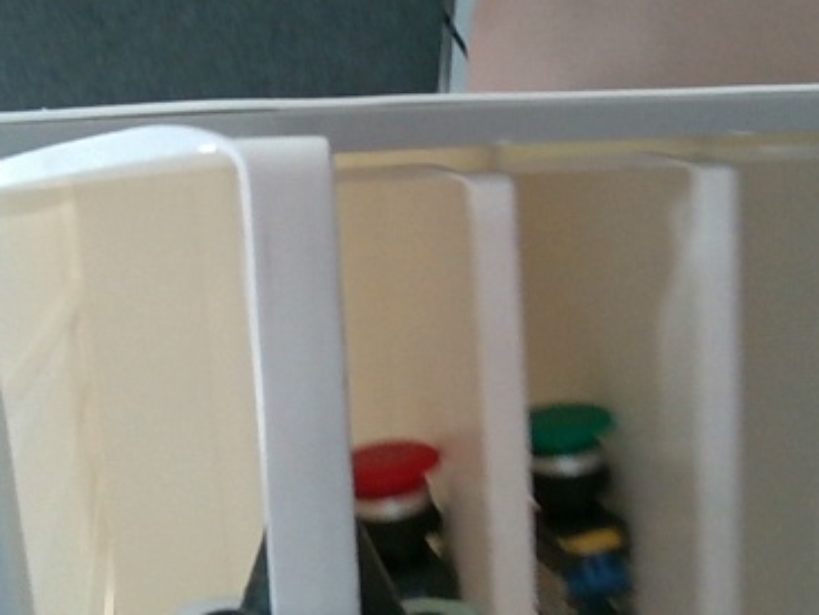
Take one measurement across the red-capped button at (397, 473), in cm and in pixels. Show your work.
Physical size ≈ 2.0 cm
Edge pixels: (397, 440), (397, 495)
Size in pixels = 495 - 440 = 55 px
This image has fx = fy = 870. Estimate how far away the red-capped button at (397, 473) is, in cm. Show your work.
Distance from the camera = focal length × physical size / size in pixels = 870 × 2.0 / 55 = 31.6 cm
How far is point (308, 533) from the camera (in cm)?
12.2
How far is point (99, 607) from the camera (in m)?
0.268
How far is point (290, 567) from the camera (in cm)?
12.2
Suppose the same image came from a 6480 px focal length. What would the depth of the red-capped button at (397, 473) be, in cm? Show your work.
Distance from the camera = focal length × physical size / size in pixels = 6480 × 2.0 / 55 = 235.6 cm
